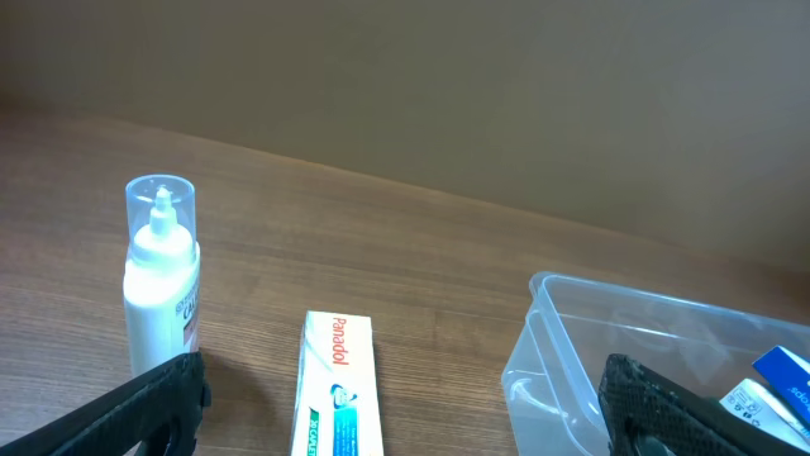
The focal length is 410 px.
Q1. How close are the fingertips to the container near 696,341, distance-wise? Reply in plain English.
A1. That's about 0.34 m.

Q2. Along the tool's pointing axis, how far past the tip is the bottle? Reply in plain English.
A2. About 0.10 m, forward only.

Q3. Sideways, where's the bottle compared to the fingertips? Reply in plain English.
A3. 0.12 m to the left to line up with the bottle.

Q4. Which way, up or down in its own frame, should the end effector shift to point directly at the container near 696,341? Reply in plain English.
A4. In the gripper frame, the vertical direction toward the container near 696,341 is down.

